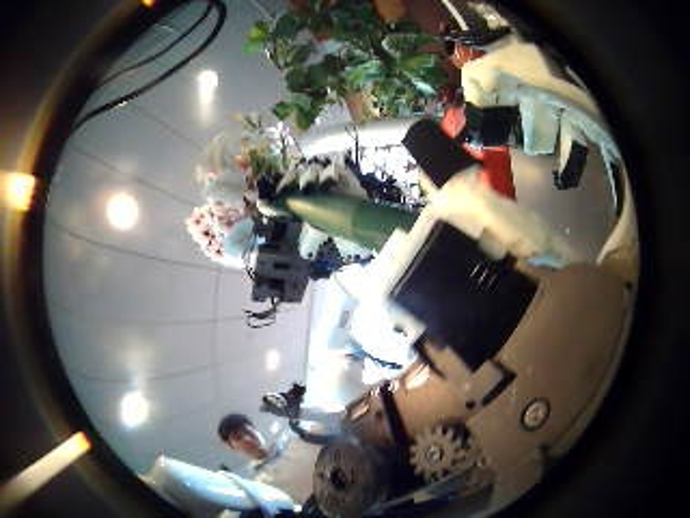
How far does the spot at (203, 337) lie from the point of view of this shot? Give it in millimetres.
1166 millimetres
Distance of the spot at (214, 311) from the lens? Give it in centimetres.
131.8 centimetres
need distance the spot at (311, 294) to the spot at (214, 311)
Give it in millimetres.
1882 millimetres
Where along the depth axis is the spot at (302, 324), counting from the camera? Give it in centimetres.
278.9 centimetres
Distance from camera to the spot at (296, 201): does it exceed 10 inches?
Nope
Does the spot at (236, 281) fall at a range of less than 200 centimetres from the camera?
Yep
